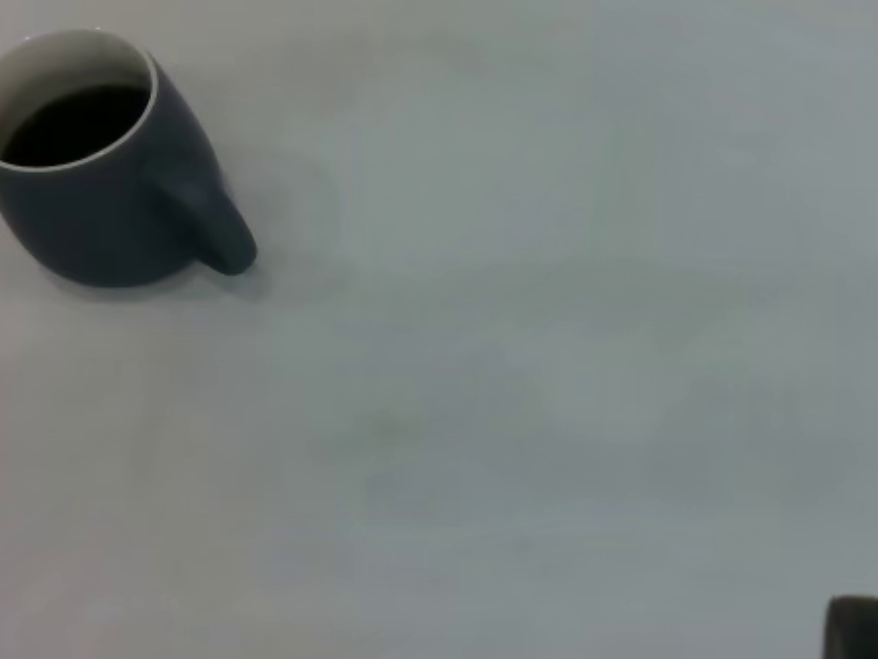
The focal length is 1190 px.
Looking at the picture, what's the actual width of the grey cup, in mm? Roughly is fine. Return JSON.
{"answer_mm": 89}

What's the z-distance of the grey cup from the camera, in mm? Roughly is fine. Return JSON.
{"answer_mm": 490}

